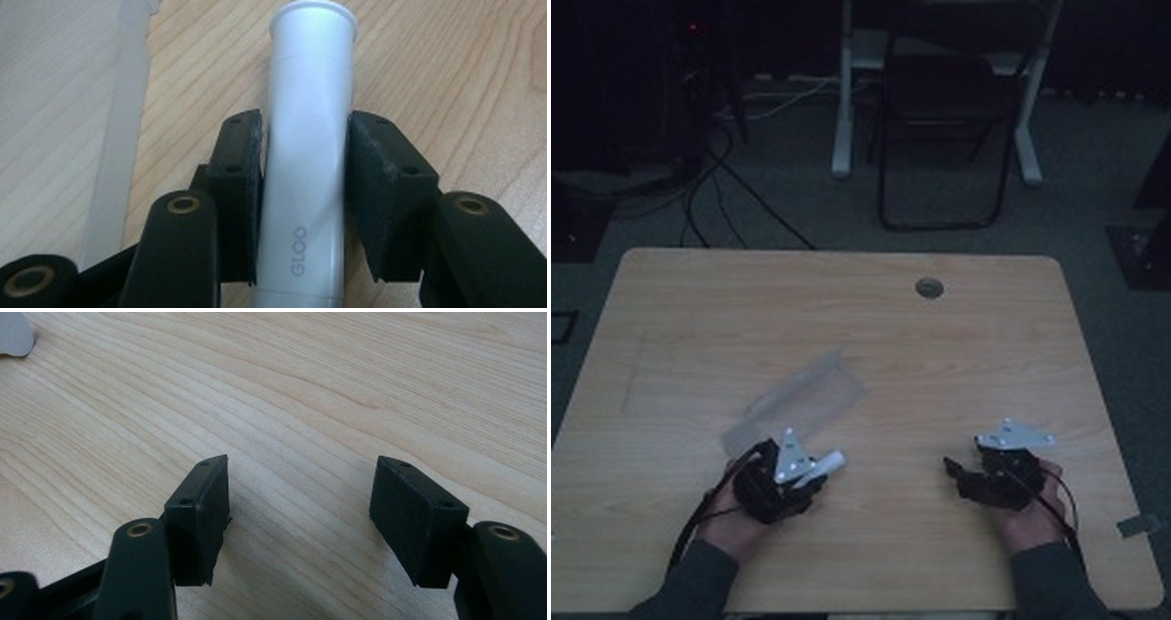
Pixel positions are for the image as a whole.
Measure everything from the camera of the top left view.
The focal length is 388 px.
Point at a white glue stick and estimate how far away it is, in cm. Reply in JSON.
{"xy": [305, 139], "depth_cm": 8.9}
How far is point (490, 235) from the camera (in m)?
0.061
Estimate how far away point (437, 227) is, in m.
0.067
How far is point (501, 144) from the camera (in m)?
0.112
